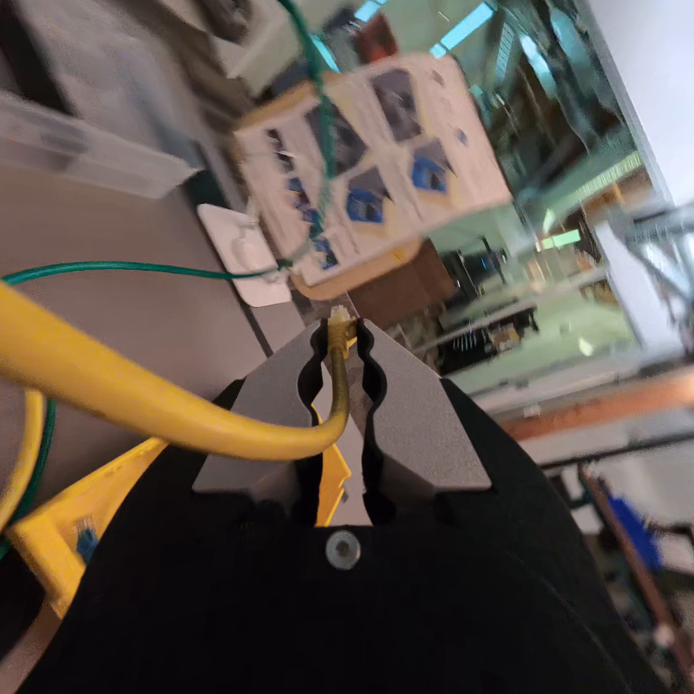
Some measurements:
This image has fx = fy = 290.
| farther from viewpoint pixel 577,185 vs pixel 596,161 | Pixel 577,185 |
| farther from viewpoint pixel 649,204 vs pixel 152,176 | Pixel 649,204 |
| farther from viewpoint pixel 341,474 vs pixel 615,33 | Pixel 615,33 |
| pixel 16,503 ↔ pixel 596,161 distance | 4.89 m |
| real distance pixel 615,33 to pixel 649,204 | 1.12 m |
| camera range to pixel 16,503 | 0.23 m |
